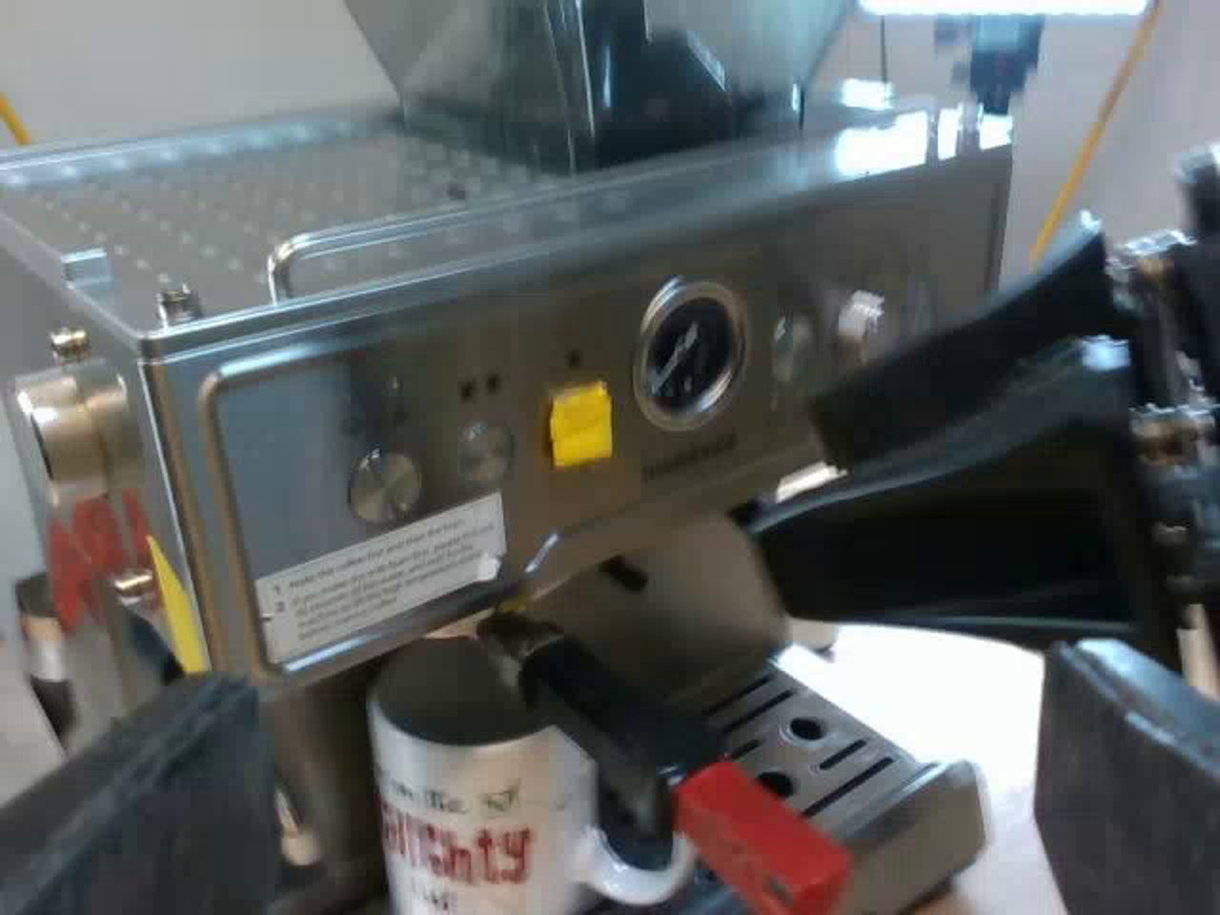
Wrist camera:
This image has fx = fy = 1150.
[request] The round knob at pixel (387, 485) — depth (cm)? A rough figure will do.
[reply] 29 centimetres
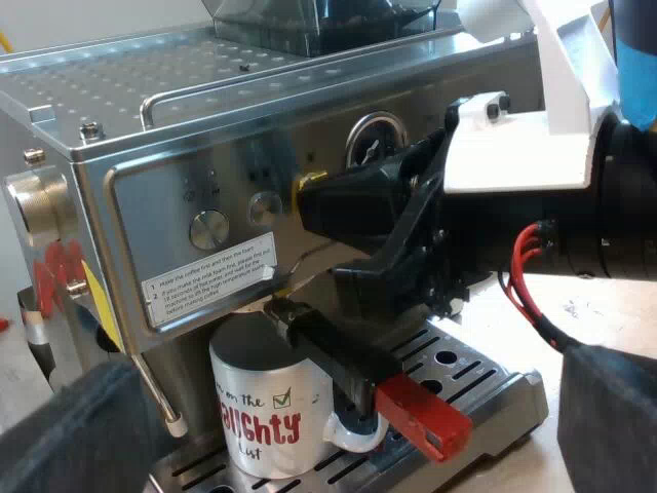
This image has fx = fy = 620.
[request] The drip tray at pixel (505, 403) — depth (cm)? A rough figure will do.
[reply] 49 centimetres
